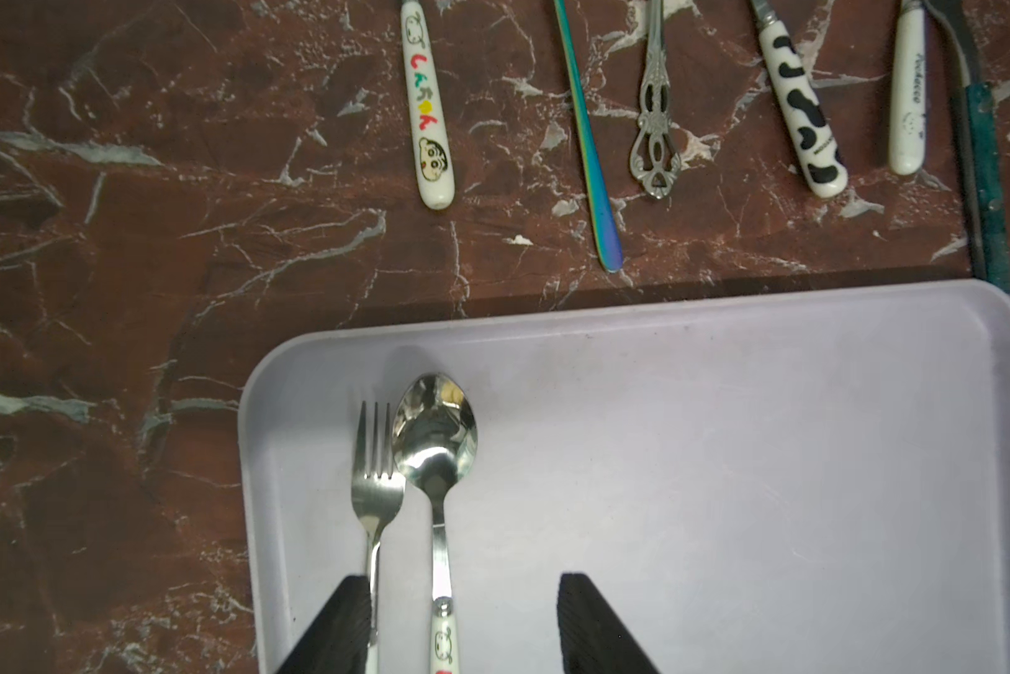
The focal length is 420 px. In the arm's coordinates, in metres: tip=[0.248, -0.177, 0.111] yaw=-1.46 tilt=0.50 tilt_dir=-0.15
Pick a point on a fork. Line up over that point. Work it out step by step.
Fork: pixel (379, 487)
Where the gripper would land: (435, 480)
Offset right in the picture ≈ -0.025 m
Offset up in the picture ≈ -0.004 m
Picture right, in the arm's axes = (cos(yaw), sin(yaw)) = (cos(-1.46), sin(-1.46)) = (0.111, -0.994)
Picture up, in the arm's axes = (-sin(yaw), cos(yaw)) = (0.994, 0.111)
Move = offset right × picture right + offset up × picture up = -0.025 × (0.111, -0.994) + (-0.004) × (0.994, 0.111) = (-0.007, 0.024) m
Goal = tip + move = (0.248, -0.177) + (-0.007, 0.024) = (0.241, -0.153) m
Distance to move = √((-0.007)² + 0.024²) = 0.025 m
Lined up before the move (within 0.02 m)? 0.025 ≥ 0.02, so no
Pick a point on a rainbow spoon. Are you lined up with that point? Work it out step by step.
Rainbow spoon: pixel (595, 181)
Where the gripper would land: (435, 480)
Offset right in the picture ≈ 0.076 m
Offset up in the picture ≈ 0.127 m
Picture right, in the arm's axes = (cos(yaw), sin(yaw)) = (cos(-1.46), sin(-1.46)) = (0.111, -0.994)
Picture up, in the arm's axes = (-sin(yaw), cos(yaw)) = (0.994, 0.111)
Move = offset right × picture right + offset up × picture up = 0.076 × (0.111, -0.994) + 0.127 × (0.994, 0.111) = (0.135, -0.061) m
Goal = tip + move = (0.248, -0.177) + (0.135, -0.061) = (0.383, -0.238) m
Distance to move = √(0.135² + (-0.061)²) = 0.148 m
Lined up (within 0.02 m)? 0.148 ≥ 0.02, so no
